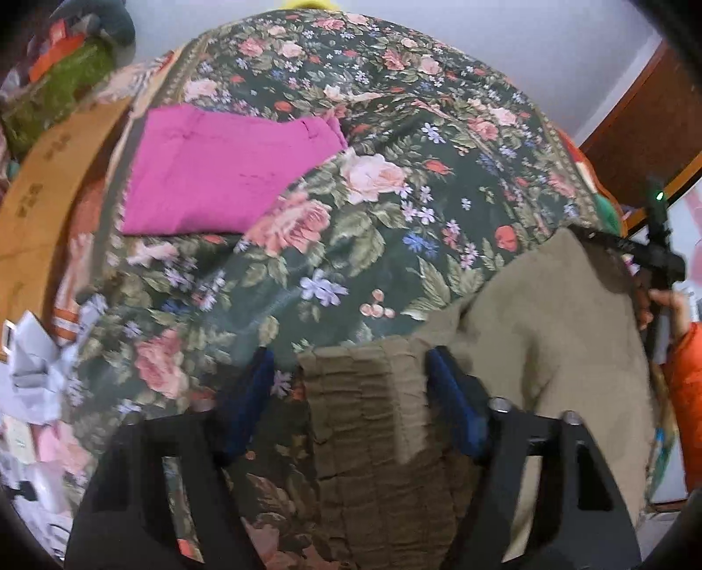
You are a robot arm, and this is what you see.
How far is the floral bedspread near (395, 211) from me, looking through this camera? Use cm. 18.6 centimeters from the camera.
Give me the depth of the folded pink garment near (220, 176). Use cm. Looks like 23.6 centimeters.
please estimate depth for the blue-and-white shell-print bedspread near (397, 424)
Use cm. No blue-and-white shell-print bedspread in view, so I can't say.
